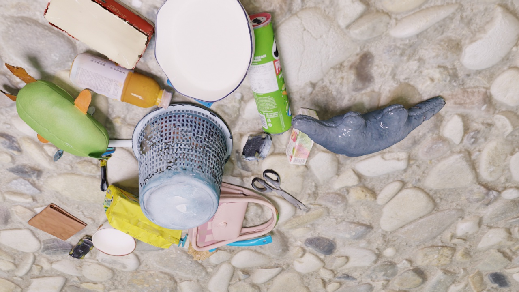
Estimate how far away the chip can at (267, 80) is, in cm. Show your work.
Opposite edges: (253, 14), (278, 133)
True size across the line of sight ~ 24.0 cm
Apparent size = sqrt((278 - 253)**2 + (133 - 14)**2) = 122 px
Focal length ~ 370 px
Depth = focal length * true size / apparent size = 370 * 24.0 / 122 = 72.8 cm
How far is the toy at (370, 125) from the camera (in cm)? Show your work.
Opposite edges: (292, 126), (444, 106)
True size across the line of sight ~ 32.4 cm
Apparent size = sqrt((444 - 292)**2 + (126 - 106)**2) = 153 px
Depth = focal length * true size / apparent size = 370 * 32.4 / 153 = 78.4 cm
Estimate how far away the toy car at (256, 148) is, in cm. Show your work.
Opposite edges: (243, 147), (271, 147)
True size across the line of sight ~ 6.0 cm
Apparent size = 271 - 243 = 28 px
Depth = focal length * true size / apparent size = 370 * 6.0 / 28 = 79.3 cm
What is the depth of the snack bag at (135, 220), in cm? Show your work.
Opposite edges: (103, 201), (179, 240)
True size across the line of sight ~ 19.8 cm
Apparent size = sqrt((179 - 103)**2 + (240 - 201)**2) = 85 px
Depth = focal length * true size / apparent size = 370 * 19.8 / 85 = 86.2 cm
